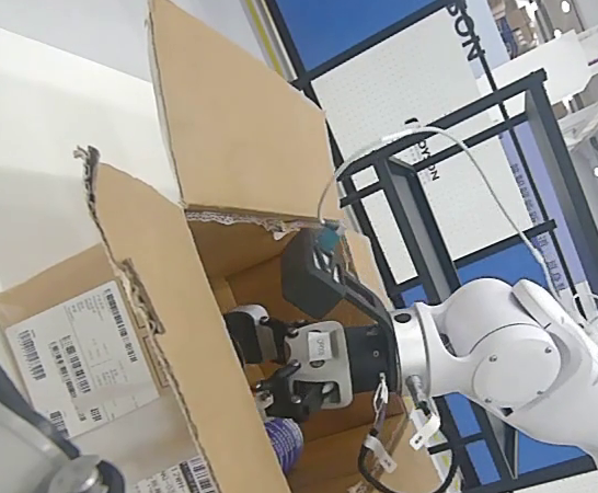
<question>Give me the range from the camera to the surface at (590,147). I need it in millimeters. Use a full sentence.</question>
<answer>The camera sees the surface at (590,147) at a depth of 6017 millimeters.</answer>
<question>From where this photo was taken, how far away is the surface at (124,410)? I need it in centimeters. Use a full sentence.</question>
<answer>The surface at (124,410) lies at roughly 32.2 centimeters from the camera.</answer>
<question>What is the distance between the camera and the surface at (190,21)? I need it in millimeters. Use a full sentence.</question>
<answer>From the lens, the surface at (190,21) is about 360 millimeters away.</answer>
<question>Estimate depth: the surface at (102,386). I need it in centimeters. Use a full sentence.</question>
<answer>In camera coordinates, the surface at (102,386) has a depth of 33.0 centimeters.</answer>
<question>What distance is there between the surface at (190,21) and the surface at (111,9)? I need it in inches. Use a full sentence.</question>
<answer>Between the surface at (190,21) and the surface at (111,9), the distance is 75.8 inches.</answer>
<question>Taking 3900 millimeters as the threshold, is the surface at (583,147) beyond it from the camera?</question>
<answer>Yes.</answer>
